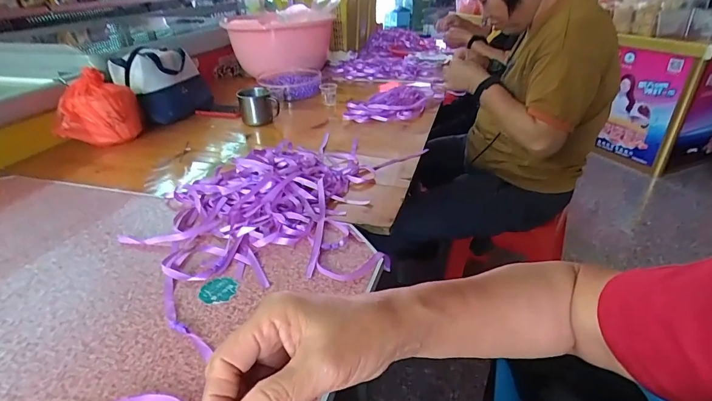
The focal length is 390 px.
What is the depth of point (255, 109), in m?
0.987
